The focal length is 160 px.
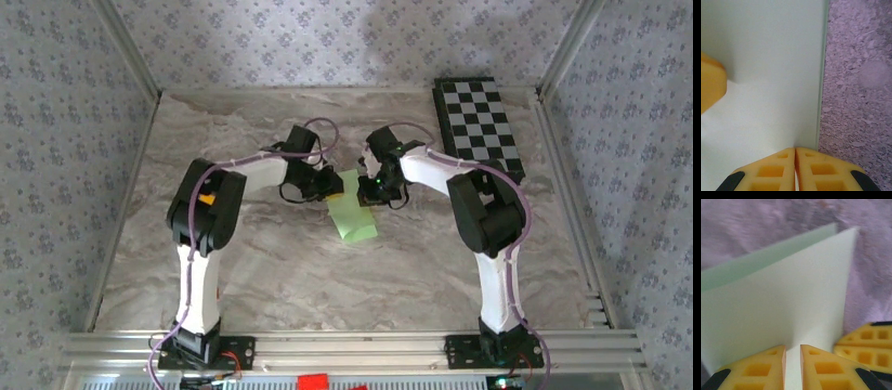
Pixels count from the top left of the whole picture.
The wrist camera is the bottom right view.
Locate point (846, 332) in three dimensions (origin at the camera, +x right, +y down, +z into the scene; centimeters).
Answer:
(4.7, 3.6, 14.9)

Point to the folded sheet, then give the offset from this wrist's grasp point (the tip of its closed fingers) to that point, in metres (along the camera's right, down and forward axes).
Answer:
(780, 298), offset (-0.006, -0.033, -0.015)

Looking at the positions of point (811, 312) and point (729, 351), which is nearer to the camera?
point (729, 351)

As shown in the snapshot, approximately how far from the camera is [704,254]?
0.181ft

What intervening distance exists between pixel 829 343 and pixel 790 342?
0.158ft

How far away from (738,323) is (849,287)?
9.5cm

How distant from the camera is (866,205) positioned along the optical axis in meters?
0.116

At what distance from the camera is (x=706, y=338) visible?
0.060m

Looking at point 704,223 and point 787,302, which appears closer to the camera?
point 704,223

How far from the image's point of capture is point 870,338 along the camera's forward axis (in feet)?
0.433

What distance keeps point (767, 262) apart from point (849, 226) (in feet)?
0.231

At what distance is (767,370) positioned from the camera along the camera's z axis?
7.0cm

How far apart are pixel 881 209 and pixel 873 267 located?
0.159 ft

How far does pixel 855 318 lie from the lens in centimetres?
15.3

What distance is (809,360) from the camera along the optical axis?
0.070 m

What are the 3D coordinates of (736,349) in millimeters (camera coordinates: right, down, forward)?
(-28, 25, 70)

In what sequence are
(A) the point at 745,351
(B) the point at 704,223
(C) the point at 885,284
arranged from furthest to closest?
(C) the point at 885,284 → (A) the point at 745,351 → (B) the point at 704,223

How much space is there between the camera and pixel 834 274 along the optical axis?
10.5 centimetres
